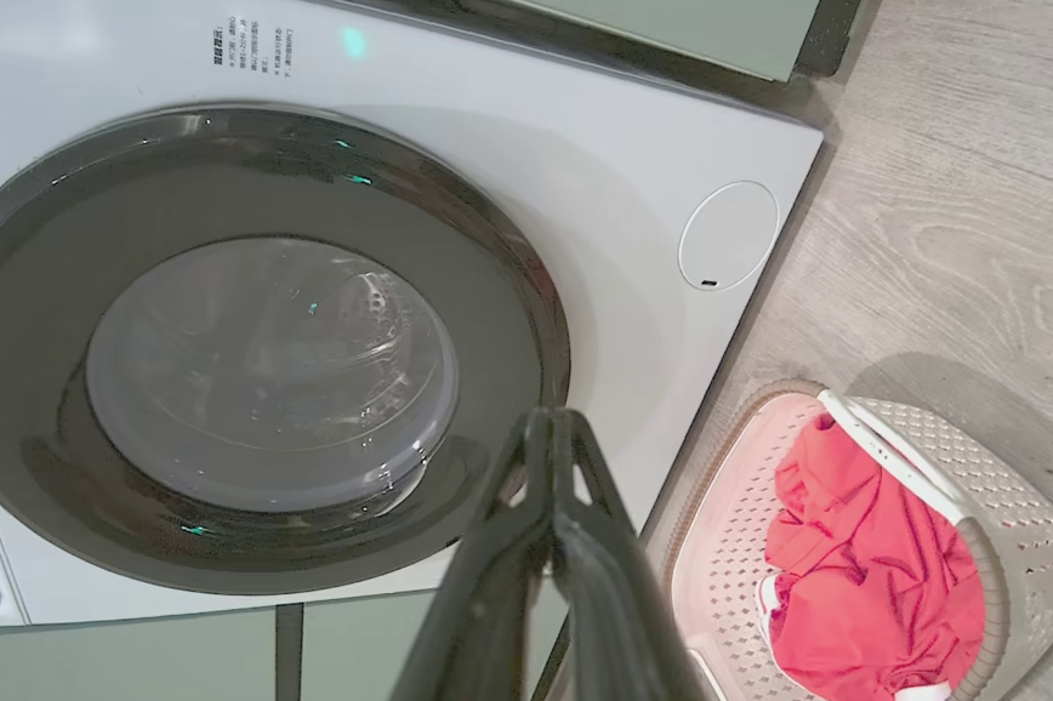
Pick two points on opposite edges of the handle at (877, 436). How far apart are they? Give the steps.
Physical span ≈ 10.6 cm
Edges: (826, 390), (968, 517)
Span in pixels = √((968 - 826)² + (517 - 390)²) = 191 px
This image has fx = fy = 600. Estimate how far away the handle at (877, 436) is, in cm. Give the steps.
Depth = focal length · physical span / span in pixels = 600 · 10.6 / 191 = 33.3 cm
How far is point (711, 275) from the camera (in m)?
0.611
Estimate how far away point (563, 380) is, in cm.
58.0
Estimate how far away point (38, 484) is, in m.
0.480
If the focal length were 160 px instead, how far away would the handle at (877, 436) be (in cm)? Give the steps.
Depth = focal length · physical span / span in pixels = 160 · 10.6 / 191 = 8.9 cm
